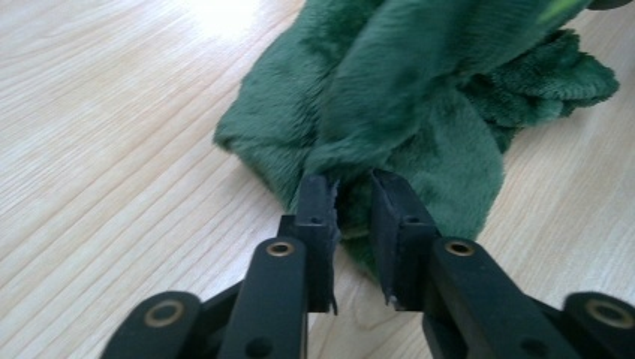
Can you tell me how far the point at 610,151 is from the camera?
0.516 ft

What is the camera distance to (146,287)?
13.2 centimetres

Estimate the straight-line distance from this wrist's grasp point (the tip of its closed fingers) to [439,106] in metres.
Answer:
0.053

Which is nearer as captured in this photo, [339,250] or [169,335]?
[169,335]

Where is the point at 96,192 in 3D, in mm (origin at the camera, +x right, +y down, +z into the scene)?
(-102, 6, 149)

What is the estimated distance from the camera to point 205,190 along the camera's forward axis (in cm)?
15.0

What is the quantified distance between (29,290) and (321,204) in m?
0.134

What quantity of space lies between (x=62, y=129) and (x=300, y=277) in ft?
0.547

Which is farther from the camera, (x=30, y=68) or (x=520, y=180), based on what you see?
(x=30, y=68)

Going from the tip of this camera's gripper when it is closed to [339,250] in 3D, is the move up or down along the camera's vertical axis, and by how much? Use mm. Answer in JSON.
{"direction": "down", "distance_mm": 22}

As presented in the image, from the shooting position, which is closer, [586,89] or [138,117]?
[586,89]

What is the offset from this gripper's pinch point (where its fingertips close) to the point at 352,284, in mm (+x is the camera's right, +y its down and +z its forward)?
(5, 35, 19)

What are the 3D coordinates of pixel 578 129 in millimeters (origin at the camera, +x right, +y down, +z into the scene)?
(132, -25, 162)

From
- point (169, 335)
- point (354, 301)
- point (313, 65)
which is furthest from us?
point (354, 301)

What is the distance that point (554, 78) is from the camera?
131mm

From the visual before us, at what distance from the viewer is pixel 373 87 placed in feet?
0.297

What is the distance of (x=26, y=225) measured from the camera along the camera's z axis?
14.3cm

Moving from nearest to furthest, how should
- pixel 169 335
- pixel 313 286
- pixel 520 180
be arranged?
1. pixel 169 335
2. pixel 313 286
3. pixel 520 180

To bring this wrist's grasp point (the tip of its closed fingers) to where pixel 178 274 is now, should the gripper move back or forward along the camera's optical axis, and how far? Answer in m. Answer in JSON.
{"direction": "forward", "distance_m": 0.021}

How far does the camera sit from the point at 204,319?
5.9cm

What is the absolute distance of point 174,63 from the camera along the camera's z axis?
0.594ft

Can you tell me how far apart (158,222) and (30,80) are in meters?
0.117

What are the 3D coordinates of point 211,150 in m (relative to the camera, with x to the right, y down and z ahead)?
(-0.052, -0.014, 0.158)

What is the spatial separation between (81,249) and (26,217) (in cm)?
3.2

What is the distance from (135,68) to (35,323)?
130mm

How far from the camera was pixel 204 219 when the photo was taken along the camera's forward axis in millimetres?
144

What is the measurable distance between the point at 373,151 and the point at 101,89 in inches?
6.29
